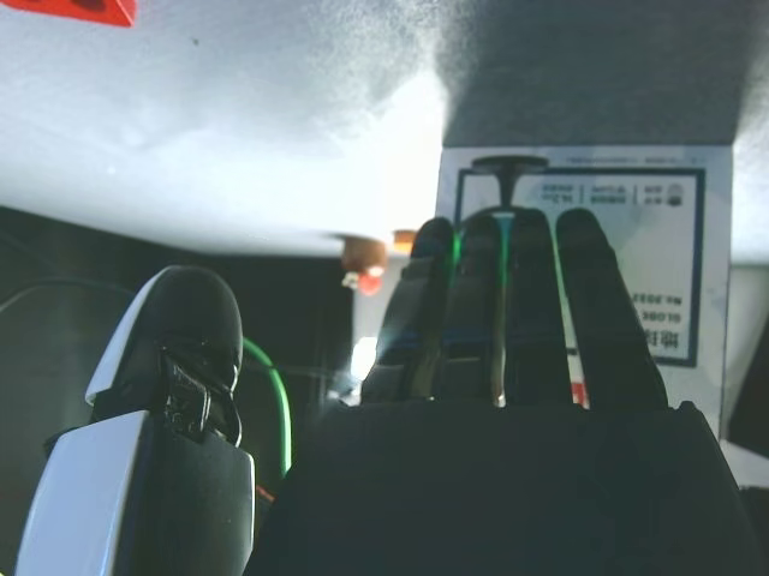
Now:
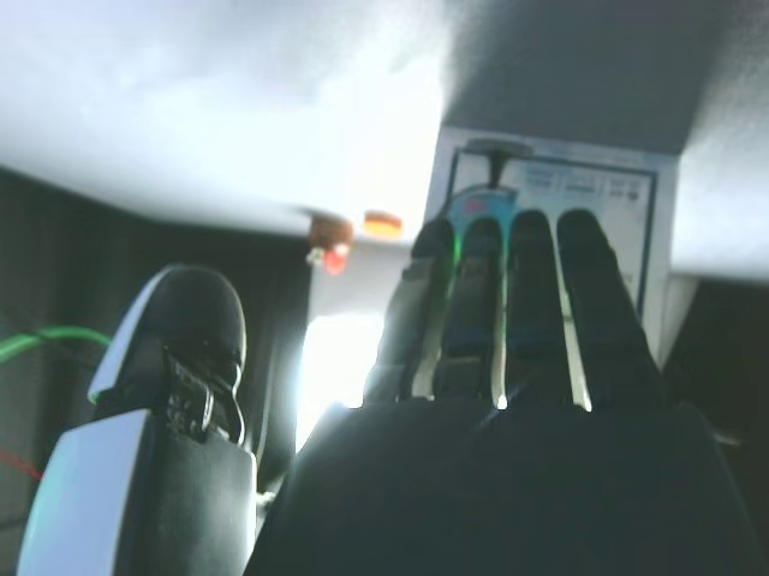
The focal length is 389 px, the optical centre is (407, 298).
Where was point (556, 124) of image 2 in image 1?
[572, 129]
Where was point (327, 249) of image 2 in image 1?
[361, 272]
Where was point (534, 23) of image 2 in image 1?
[518, 27]
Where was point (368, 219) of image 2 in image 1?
[398, 238]
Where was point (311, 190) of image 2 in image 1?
[335, 217]
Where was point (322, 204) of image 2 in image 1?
[350, 229]
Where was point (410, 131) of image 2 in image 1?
[413, 154]
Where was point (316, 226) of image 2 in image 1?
[349, 249]
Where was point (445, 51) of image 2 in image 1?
[426, 71]
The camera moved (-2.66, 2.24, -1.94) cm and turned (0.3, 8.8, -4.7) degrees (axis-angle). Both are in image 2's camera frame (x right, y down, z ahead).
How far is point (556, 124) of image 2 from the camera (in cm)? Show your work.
Same point in image 1: (572, 129)
Lens distortion: small
Without the rotation = (572, 129) rotated by (-0.3, -8.8, 4.7) degrees = (517, 151)
Disparity in x = 517 - 556 = -39 px
Pixels from centre = 517 - 407 = 110 px
Depth = (focal length × move right - pixels from centre × move ahead) / disparity = (389 × (-2.66) - 110 × (-1.94)) / (-39) = (-1034.74 - (-213.4)) / (-39) = -821.34 / (-39) = 21.1 cm
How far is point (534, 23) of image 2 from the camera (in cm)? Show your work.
Same point in image 1: (518, 27)
Lens distortion: small
Without the rotation = (518, 27) rotated by (-0.3, -8.8, 4.7) degrees = (476, 47)
Disparity in x = 476 - 534 = -58 px
Pixels from centre = 476 - 407 = 69 px
Depth = (focal length × move right - pixels from centre × move ahead) / disparity = (389 × (-2.66) - 69 × (-1.94)) / (-58) = (-1034.74 - (-133.86)) / (-58) = -900.88 / (-58) = 15.5 cm
